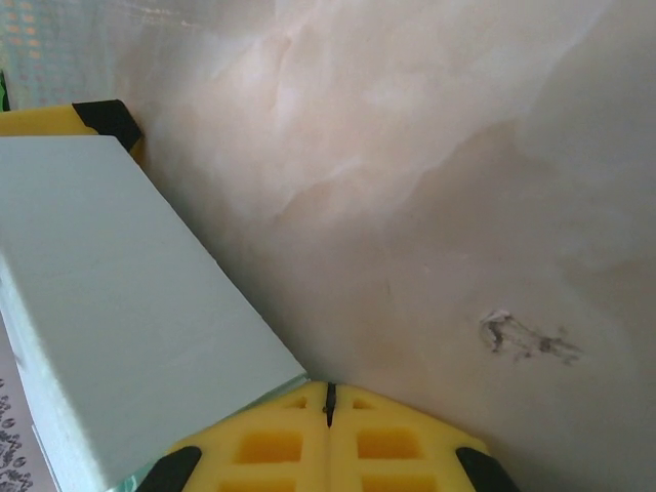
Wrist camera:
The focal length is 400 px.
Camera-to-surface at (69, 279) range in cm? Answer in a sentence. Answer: Its depth is about 8.3 centimetres.
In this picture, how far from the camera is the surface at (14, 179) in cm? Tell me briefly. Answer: Roughly 9.8 centimetres from the viewpoint.
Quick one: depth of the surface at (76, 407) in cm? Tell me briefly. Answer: Maybe 6.6 centimetres.
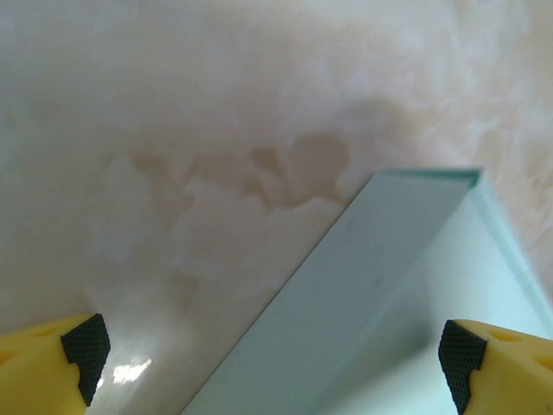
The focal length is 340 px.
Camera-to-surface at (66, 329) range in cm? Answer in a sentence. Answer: Its depth is about 8.0 centimetres.
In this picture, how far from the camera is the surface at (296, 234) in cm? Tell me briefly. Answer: Roughly 12.2 centimetres from the viewpoint.
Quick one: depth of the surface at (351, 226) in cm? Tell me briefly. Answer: Maybe 11.9 centimetres.
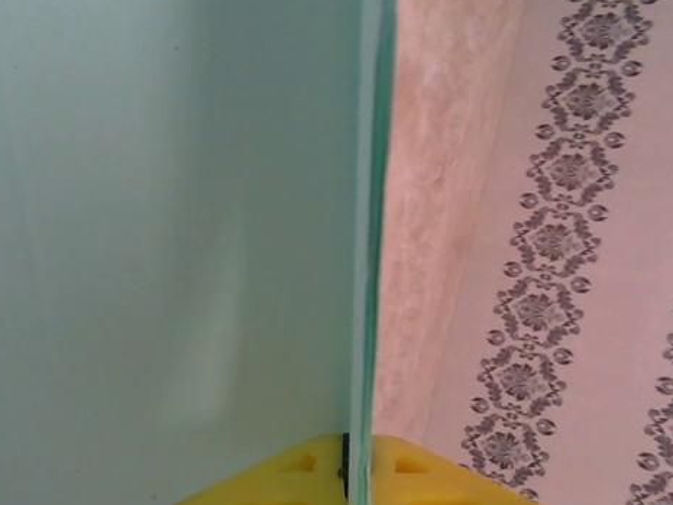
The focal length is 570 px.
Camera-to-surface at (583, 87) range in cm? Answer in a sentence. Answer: Its depth is about 46.4 centimetres.
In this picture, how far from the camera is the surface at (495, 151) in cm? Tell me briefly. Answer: Roughly 49.2 centimetres from the viewpoint.
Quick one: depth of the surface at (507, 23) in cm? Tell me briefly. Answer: Maybe 45.6 centimetres.
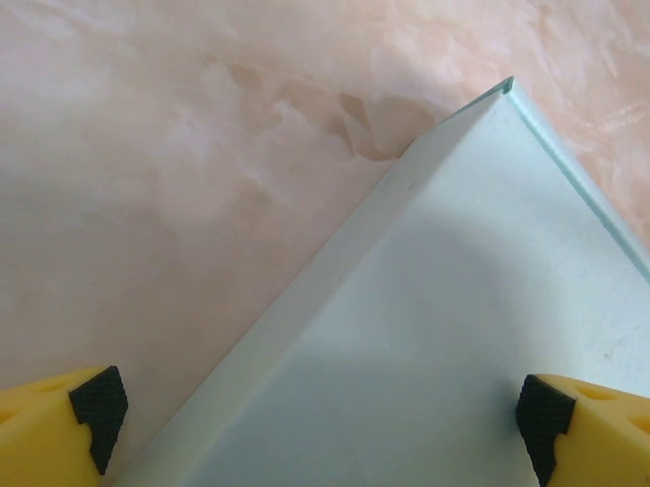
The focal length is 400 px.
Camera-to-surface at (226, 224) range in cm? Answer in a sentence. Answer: Its depth is about 11.2 centimetres.
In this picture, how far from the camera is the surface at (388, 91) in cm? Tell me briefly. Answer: Roughly 14.0 centimetres from the viewpoint.
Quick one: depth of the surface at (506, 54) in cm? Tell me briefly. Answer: Maybe 16.8 centimetres.
